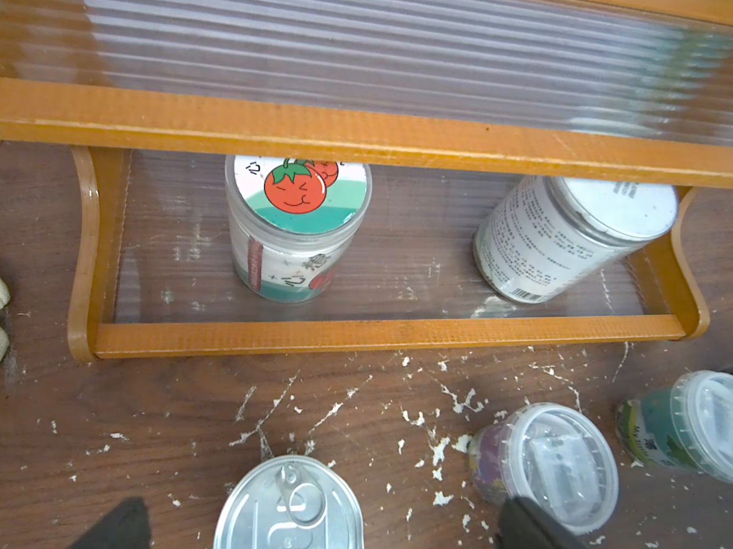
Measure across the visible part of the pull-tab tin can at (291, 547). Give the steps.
Real size: about 7.4 cm
Endpoints: (213, 547), (363, 547)
Size in the image = 363 - 213 = 150 px
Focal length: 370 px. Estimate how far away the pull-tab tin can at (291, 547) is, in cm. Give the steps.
Depth = focal length * real size / size in the image = 370 * 7.4 / 150 = 18.3 cm
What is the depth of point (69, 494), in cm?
22.3
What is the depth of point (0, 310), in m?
0.251
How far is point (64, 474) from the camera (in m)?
0.226
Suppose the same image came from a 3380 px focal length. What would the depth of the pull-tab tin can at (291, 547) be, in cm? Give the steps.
Depth = focal length * real size / size in the image = 3380 * 7.4 / 150 = 166.7 cm
